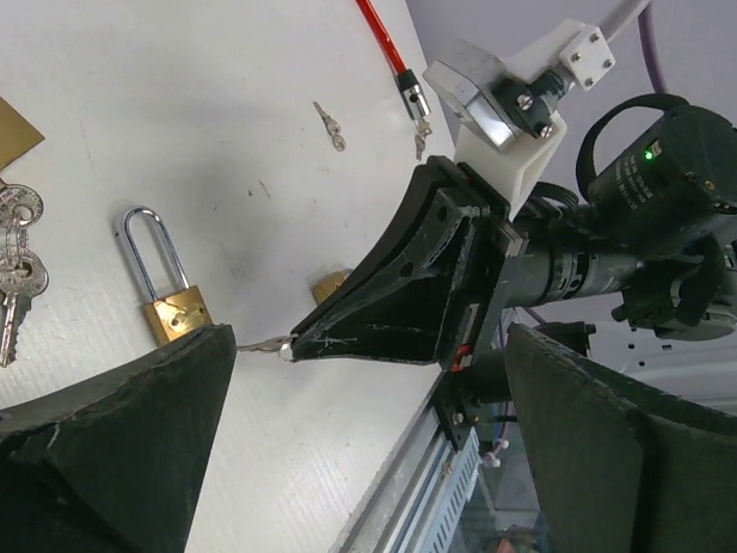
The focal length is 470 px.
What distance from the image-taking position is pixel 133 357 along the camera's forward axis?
0.720 feet

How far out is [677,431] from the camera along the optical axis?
67mm

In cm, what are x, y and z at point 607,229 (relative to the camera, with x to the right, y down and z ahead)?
(12.5, -2.4, 24.4)

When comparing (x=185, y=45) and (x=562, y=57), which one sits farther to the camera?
(x=185, y=45)

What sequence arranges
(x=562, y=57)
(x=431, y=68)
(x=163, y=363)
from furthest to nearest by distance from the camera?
1. (x=431, y=68)
2. (x=562, y=57)
3. (x=163, y=363)

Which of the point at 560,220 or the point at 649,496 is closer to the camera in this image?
the point at 649,496

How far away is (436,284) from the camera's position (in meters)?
0.24

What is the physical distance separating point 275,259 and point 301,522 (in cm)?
16.8

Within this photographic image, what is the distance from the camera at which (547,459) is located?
112 millimetres

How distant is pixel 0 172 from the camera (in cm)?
19.0

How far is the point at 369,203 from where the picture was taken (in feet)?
1.49

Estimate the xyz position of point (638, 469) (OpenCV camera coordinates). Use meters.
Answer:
(0.043, 0.031, 0.074)

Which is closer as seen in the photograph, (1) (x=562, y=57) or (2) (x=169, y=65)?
(1) (x=562, y=57)

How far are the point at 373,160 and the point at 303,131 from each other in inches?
4.50

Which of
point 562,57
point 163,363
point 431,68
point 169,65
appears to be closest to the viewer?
point 163,363

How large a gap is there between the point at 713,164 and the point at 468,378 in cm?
36.5

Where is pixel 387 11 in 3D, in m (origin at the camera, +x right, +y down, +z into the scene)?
(0.026, -0.357, 0.626)

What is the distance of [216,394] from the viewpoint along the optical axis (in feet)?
0.45

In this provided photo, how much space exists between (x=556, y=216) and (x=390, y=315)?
0.343ft

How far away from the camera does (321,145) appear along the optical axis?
15.96 inches

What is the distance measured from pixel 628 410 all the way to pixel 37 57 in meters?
0.27

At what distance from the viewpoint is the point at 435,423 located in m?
0.47

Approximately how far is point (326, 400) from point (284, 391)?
43mm
